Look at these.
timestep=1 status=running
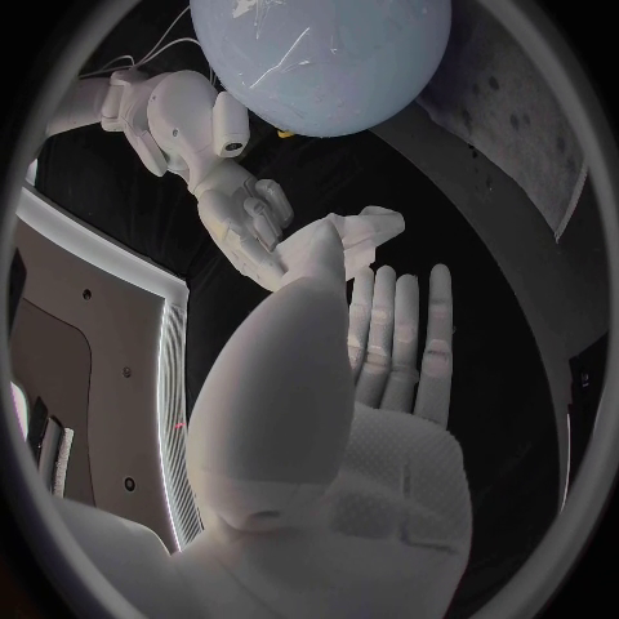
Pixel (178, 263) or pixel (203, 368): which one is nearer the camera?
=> pixel (203, 368)
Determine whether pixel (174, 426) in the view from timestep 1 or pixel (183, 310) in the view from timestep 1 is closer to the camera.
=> pixel (174, 426) in the view from timestep 1
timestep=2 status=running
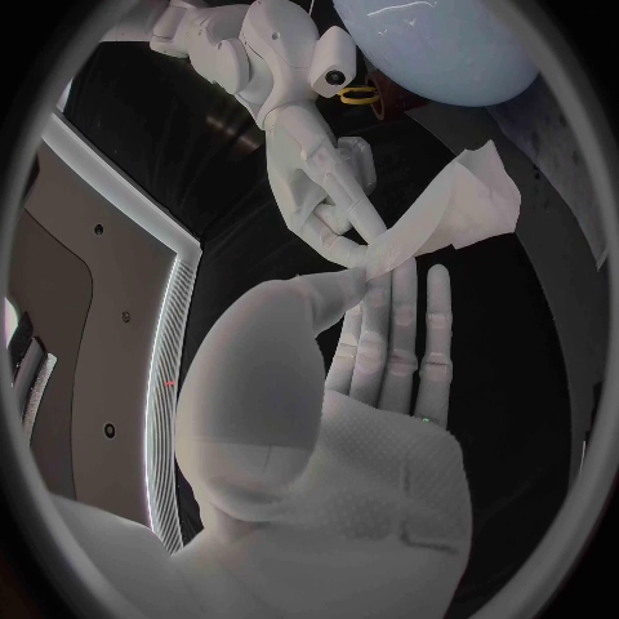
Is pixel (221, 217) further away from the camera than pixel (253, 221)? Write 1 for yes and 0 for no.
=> 1
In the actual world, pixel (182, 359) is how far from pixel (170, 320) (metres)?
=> 0.25 meters
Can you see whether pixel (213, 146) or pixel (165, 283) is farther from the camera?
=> pixel (165, 283)
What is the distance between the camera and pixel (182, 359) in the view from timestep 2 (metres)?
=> 1.09 meters
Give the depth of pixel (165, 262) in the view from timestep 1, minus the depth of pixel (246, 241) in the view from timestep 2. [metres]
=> 0.16 meters
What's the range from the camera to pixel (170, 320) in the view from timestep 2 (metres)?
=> 1.08 meters
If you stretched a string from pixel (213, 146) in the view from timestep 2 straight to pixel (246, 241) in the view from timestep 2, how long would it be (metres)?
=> 0.58 meters
